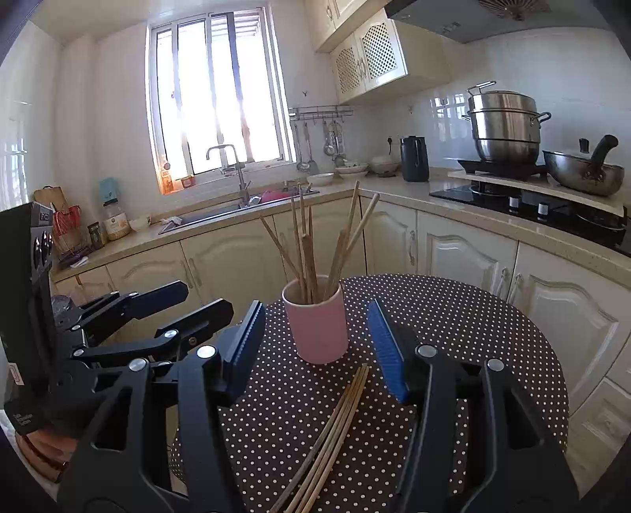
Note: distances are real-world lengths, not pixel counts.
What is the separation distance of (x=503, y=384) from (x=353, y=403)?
24.2 centimetres

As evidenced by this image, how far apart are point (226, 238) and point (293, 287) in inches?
29.03

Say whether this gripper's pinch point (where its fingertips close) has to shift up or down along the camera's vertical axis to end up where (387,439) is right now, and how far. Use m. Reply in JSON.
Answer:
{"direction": "down", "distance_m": 0.175}

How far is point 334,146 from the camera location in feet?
5.242

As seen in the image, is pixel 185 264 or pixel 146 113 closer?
pixel 185 264

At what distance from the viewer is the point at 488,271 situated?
0.549 metres

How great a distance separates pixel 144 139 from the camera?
113.7cm

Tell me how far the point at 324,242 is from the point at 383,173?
622mm

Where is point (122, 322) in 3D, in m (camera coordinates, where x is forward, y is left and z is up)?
(0.129, 0.143, -0.059)

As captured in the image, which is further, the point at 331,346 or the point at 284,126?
the point at 284,126

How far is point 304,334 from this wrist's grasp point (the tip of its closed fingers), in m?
0.194

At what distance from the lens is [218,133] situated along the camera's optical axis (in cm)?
140.7

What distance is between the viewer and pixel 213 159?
144.1cm

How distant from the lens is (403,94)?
4.110 ft

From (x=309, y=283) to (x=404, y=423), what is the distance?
0.740 feet

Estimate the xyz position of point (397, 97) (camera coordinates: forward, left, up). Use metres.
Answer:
(1.337, -0.537, 0.967)

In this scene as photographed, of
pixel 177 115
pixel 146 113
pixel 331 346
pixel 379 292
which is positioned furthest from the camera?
pixel 177 115

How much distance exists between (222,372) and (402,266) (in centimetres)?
98.4

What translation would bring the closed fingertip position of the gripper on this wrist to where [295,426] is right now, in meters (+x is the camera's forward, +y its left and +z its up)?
(0.097, 0.026, -0.180)

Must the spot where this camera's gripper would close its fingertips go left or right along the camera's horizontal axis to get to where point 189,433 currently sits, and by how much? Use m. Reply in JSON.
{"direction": "left", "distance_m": 0.033}

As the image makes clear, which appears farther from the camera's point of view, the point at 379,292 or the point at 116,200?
the point at 116,200

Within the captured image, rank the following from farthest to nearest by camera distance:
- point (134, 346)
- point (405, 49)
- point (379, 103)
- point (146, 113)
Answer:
point (379, 103), point (146, 113), point (405, 49), point (134, 346)

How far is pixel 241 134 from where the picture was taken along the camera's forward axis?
4.826 feet

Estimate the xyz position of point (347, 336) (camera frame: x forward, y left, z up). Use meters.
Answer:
(0.338, -0.046, -0.136)

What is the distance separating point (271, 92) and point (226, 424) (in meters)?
1.770

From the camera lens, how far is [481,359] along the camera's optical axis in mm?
252

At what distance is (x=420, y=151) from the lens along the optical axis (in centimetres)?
103.7
